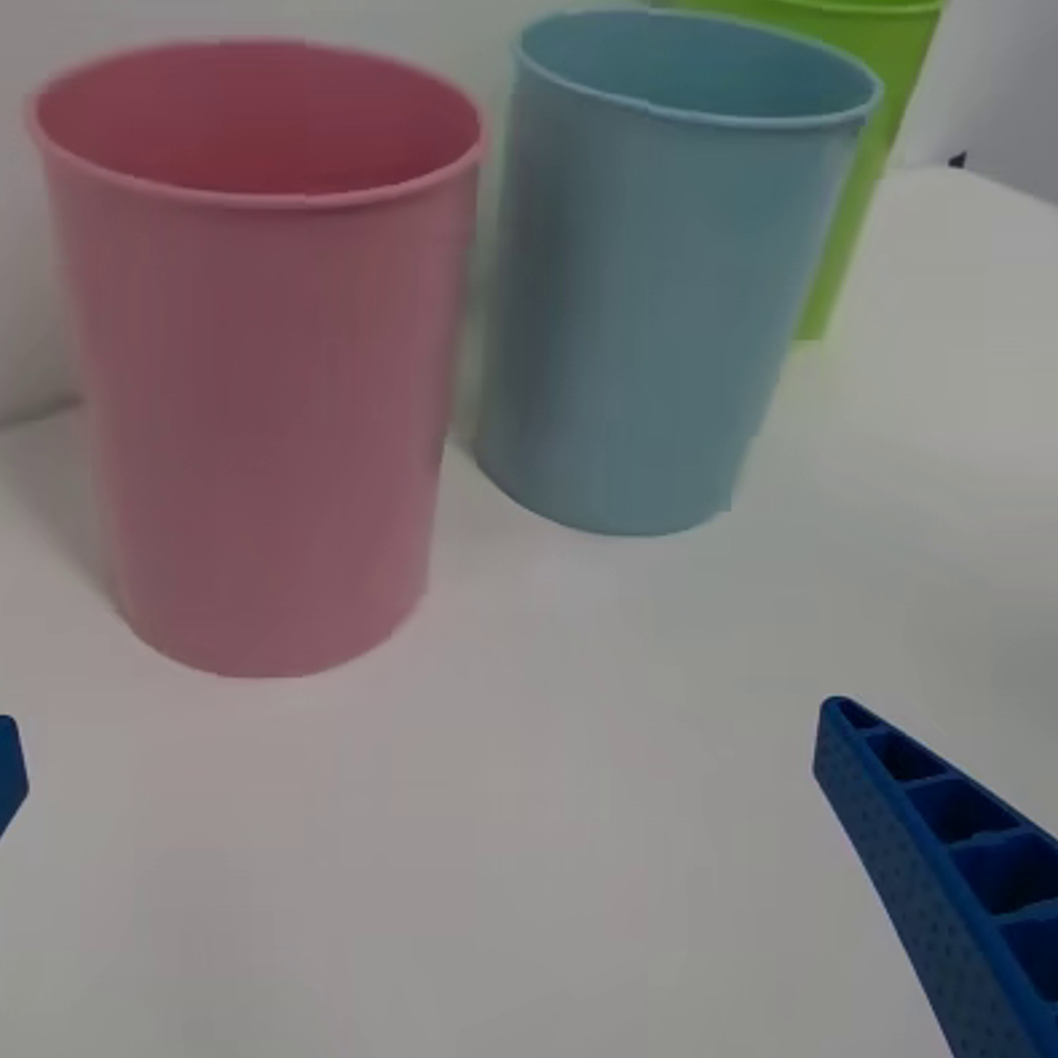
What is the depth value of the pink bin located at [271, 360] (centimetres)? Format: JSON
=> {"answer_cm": 36}
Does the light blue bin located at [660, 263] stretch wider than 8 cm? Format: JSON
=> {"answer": true}
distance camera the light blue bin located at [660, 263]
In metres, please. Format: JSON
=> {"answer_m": 0.46}
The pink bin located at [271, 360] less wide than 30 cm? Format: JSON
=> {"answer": true}
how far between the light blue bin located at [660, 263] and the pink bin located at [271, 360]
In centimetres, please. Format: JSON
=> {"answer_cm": 19}
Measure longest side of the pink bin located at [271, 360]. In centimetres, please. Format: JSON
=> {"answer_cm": 27}
